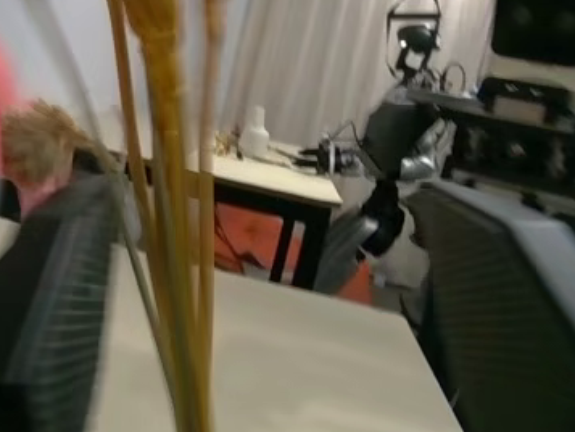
(1) Depth reading at pixel <34, 237>? Roughly is fine. Say it as you would aloud.
Solution: seventy-seven millimetres
(2) Depth reading at pixel <73, 266>? Roughly is fine. Say it as you would aloud.
Solution: seventy-two millimetres
(3) Depth reading at pixel <561, 186>? Roughly is fine. Say it as you would aloud.
Solution: two hundred sixty-nine millimetres
(4) Depth reading at pixel <103, 232>? Roughly is fine. Say it as you would aloud.
Solution: eighty-five millimetres
(5) Depth reading at pixel <532, 116>? Roughly is fine. Say it as you would aloud.
Solution: two hundred sixty-nine millimetres
(6) Depth reading at pixel <562, 113>? Roughly is fine. Say it as you would aloud.
Solution: two hundred sixty-five millimetres
